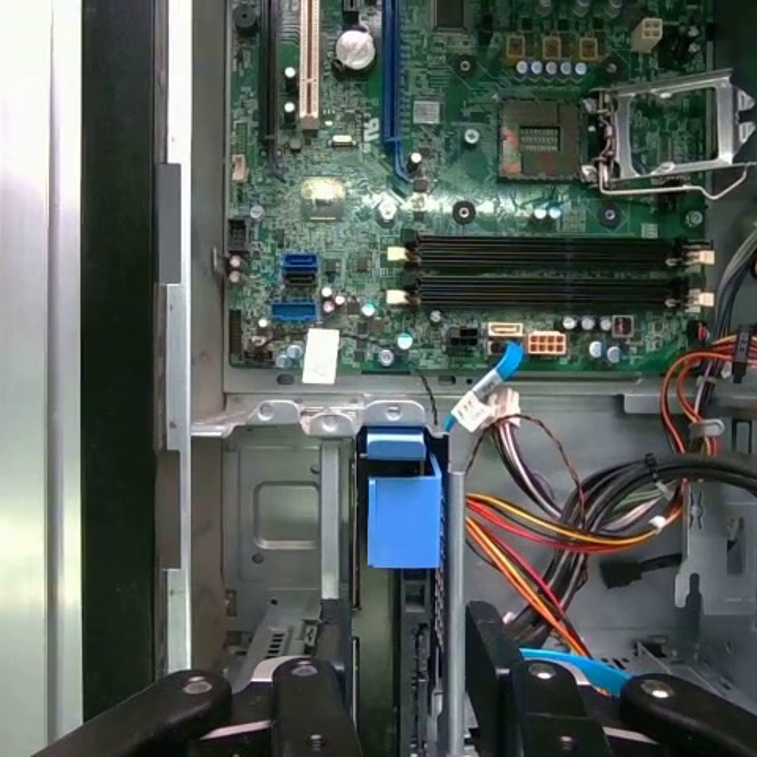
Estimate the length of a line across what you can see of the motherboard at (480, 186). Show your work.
Actual span ≈ 21.8 cm
Edges: (227, 186), (658, 186)
Span in pixels = 658 - 227 = 431 px
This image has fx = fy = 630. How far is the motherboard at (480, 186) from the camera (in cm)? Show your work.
Depth = focal length · actual span / span in pixels = 630 · 21.8 / 431 = 31.9 cm
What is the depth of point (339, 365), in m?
0.318
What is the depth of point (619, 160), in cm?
30.9
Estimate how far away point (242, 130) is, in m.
0.312
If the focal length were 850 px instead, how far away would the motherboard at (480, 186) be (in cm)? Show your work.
Depth = focal length · actual span / span in pixels = 850 · 21.8 / 431 = 43.0 cm
